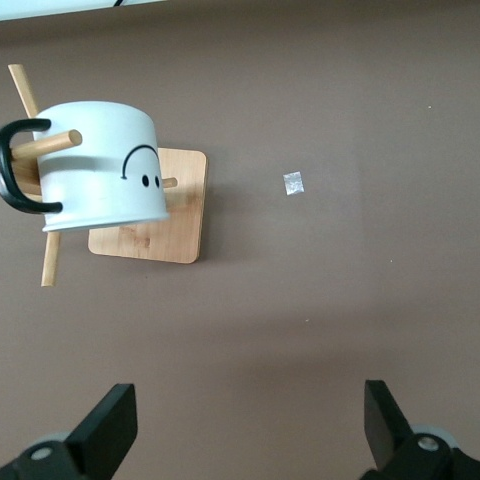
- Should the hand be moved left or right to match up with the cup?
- left
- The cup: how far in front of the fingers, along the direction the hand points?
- 0.118 metres
